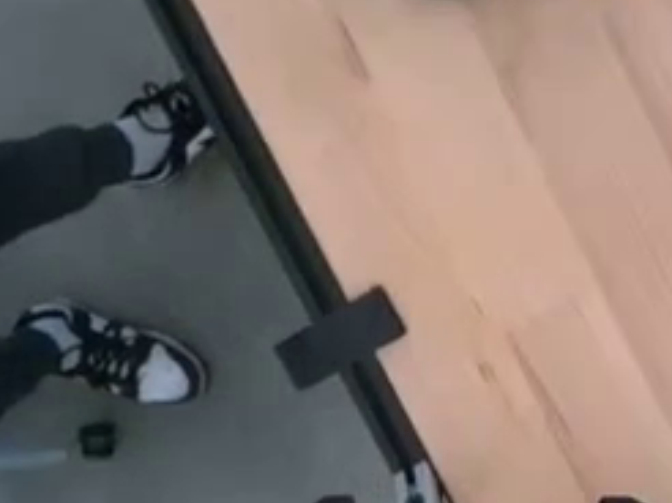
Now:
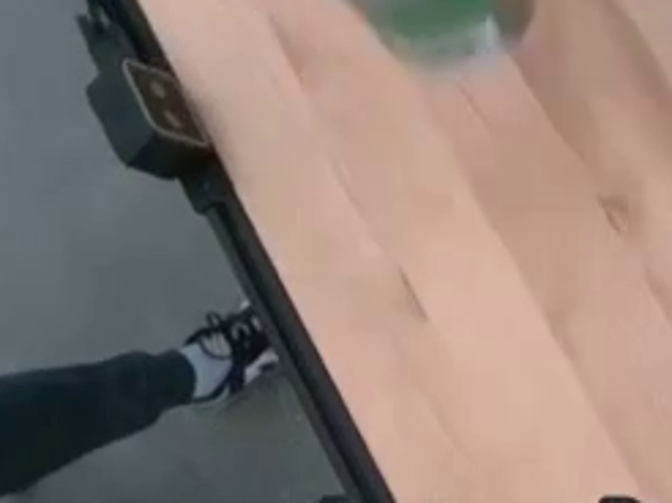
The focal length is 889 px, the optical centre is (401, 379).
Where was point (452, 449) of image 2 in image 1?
[393, 222]
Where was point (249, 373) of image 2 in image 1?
[191, 149]
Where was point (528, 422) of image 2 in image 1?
[475, 192]
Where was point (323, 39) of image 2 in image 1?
out of view
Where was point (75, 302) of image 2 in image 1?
out of view
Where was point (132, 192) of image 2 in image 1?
out of view
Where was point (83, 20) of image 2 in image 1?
out of view
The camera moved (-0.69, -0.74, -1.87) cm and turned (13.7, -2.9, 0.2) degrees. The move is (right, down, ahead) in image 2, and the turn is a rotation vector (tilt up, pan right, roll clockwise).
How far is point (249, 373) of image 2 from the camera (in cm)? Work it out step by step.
Match in image 1: (191, 149)
Lens distortion: small
Corrected for the turn = (191, 149) rotated by (-13.7, 2.9, -0.2) degrees = (244, 368)
Disparity in x = 244 - 249 = -5 px, too small to triangulate
Depth by eye ≈ 134.7 cm
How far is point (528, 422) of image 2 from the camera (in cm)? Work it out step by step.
Match in image 1: (475, 192)
Lens distortion: small
Corrected for the turn = (475, 192) rotated by (-13.7, 2.9, -0.2) degrees = (518, 407)
Disparity in y = 407 - 422 = -15 px
Pixels from centre = 407 - 379 = 28 px
Depth = (focal length × move down - pixels from centre × move ahead) / disparity = (889 × (-0.74) - 28 × (-1.87)) / (-15) = (-657.86 - (-52.36)) / (-15) = -605.5 / (-15) = 40.4 cm
